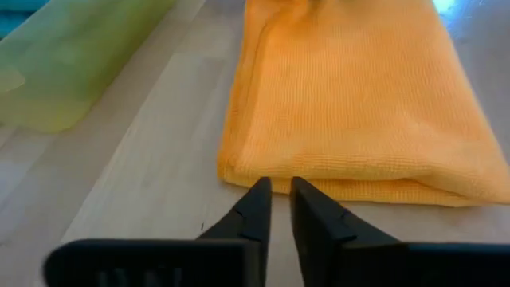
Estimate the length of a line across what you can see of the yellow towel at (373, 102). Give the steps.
Physical size ≈ 15.0 cm
Edges: (230, 102), (476, 102)
Size in pixels = 476 - 230 = 246 px
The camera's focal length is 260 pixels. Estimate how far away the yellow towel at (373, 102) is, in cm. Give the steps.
Depth = focal length × physical size / size in pixels = 260 × 15.0 / 246 = 15.9 cm
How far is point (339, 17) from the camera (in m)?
0.206
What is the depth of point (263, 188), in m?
0.091
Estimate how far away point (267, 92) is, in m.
0.168
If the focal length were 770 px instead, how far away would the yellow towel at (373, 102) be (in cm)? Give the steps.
Depth = focal length × physical size / size in pixels = 770 × 15.0 / 246 = 47.0 cm
